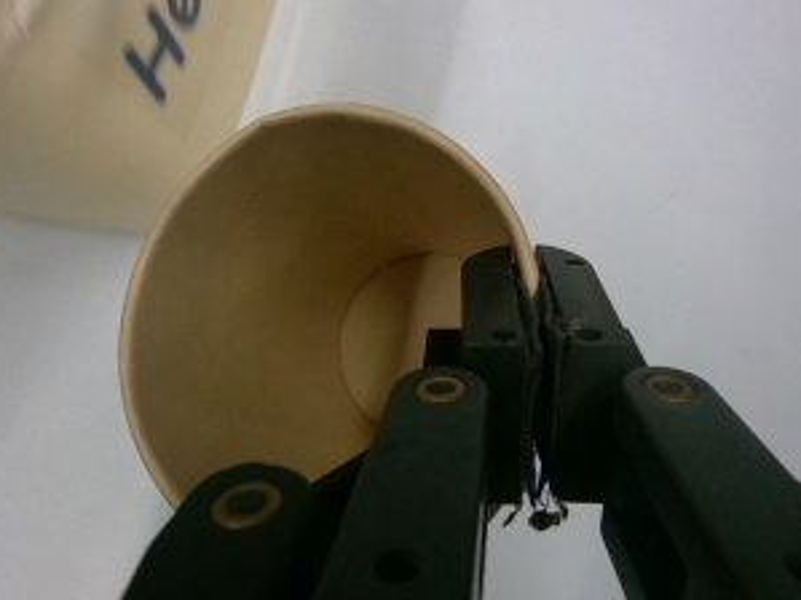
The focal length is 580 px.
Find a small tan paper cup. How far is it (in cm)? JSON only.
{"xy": [325, 220], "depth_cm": 14.5}
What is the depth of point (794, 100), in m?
0.19
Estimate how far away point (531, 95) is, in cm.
20.0
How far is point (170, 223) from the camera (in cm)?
9.9
